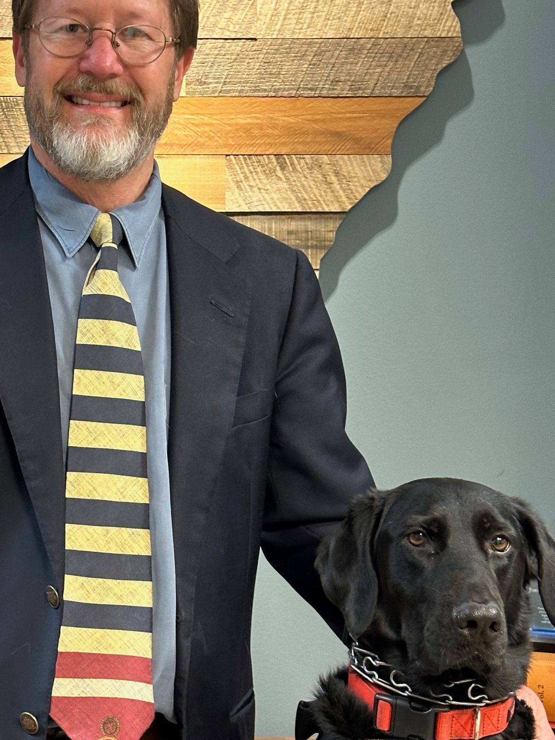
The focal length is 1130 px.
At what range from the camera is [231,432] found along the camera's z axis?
1.24m

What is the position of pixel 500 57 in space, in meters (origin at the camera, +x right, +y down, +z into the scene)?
(0.40, -0.56, 2.05)

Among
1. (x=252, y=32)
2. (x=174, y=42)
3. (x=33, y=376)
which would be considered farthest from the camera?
(x=252, y=32)

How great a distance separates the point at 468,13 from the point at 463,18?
1 centimetres

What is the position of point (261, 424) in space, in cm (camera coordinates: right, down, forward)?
(-2, 6, 129)

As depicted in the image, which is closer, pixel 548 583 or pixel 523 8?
pixel 548 583

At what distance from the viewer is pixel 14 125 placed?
6.45ft

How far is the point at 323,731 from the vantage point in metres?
1.22

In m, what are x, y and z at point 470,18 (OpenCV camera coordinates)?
(0.34, -0.63, 2.04)

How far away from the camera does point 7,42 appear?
195 cm

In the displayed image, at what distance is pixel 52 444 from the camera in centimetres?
112

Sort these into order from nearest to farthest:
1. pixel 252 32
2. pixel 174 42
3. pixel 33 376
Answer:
pixel 33 376
pixel 174 42
pixel 252 32

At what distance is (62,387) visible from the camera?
1.18 meters

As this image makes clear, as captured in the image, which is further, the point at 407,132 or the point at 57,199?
the point at 407,132

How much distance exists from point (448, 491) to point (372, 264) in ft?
3.00

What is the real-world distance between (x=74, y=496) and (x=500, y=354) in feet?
3.72

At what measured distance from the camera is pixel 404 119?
2.04m

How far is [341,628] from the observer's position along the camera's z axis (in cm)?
134

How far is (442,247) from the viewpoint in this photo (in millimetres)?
2073

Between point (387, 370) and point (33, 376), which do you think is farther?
point (387, 370)

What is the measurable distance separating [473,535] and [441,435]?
2.97 ft

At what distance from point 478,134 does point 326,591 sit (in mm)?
1100

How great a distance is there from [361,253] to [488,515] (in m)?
0.94
